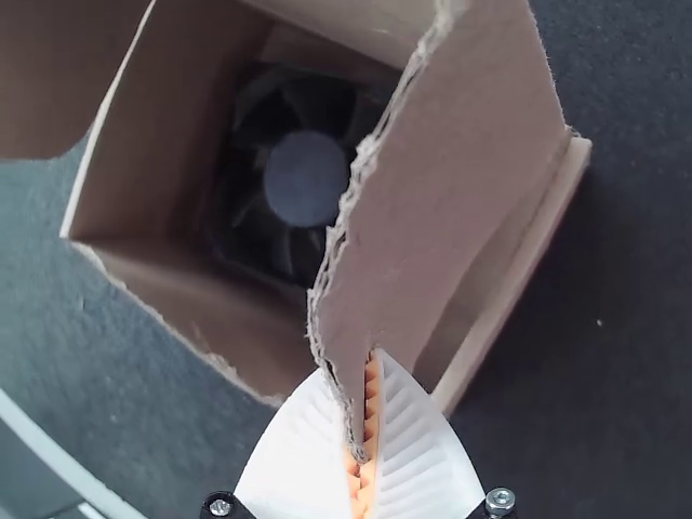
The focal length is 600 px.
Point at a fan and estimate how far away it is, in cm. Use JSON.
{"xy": [301, 121], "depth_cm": 27.2}
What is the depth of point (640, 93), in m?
0.221
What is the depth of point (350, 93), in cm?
26.2
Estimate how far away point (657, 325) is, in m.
0.227
